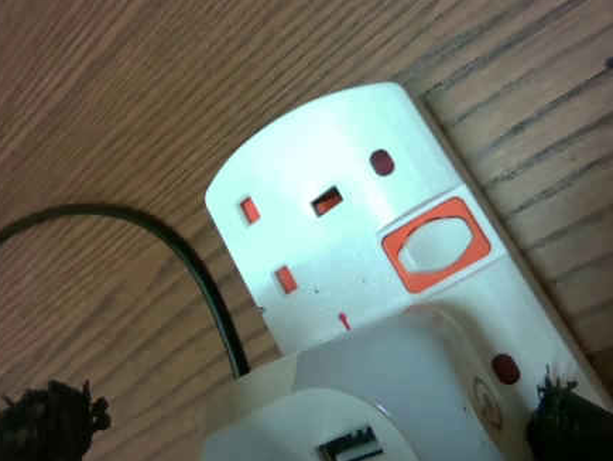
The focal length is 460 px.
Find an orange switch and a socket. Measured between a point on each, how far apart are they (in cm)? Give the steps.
Orange switch: pixel (435, 246), depth ≈ 10.7 cm
Socket: pixel (334, 173), depth ≈ 11.6 cm
Offset across the image ≈ 3.0 cm
Depth offset = 11.6 - 10.7 = 0.9 cm
Total distance = √(offset across the image² + depth offset²) = √(3.0² + 0.9²) = 3.1 cm
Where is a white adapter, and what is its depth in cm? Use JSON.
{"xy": [334, 412], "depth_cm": 8.2}
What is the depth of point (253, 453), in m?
0.092
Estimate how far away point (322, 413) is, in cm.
8.4
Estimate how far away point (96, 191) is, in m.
0.199
